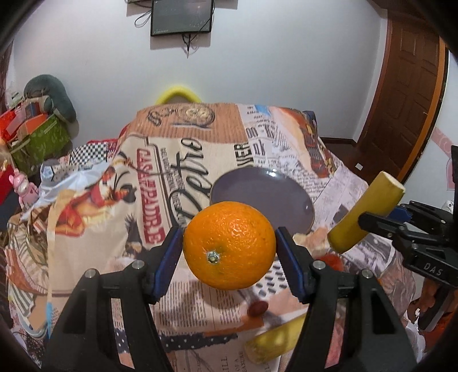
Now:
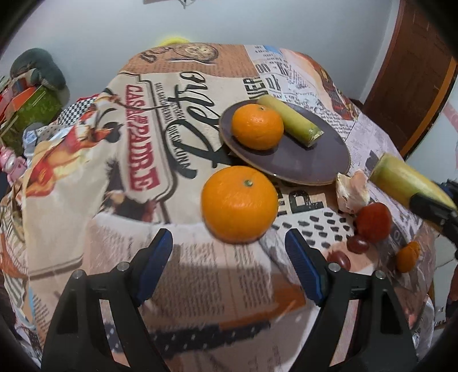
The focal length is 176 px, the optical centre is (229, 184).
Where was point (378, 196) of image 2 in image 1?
hidden
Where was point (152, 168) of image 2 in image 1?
[161, 228]
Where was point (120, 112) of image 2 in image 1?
[133, 176]
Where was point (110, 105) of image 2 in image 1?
[125, 169]
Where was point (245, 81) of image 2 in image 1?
[236, 147]
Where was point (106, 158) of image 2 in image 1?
[125, 216]
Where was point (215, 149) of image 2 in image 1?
hidden
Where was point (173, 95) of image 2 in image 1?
[175, 163]
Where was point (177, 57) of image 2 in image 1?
[179, 121]
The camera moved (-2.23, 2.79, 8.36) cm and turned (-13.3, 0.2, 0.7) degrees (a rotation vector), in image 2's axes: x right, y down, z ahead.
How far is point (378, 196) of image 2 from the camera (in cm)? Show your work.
In image 1: hidden, so can't triangulate
Depth ≈ 20.0 cm
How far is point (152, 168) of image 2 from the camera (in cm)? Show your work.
In image 1: (161, 228)
Lens distortion: too large to triangulate
Depth ≈ 19.2 cm
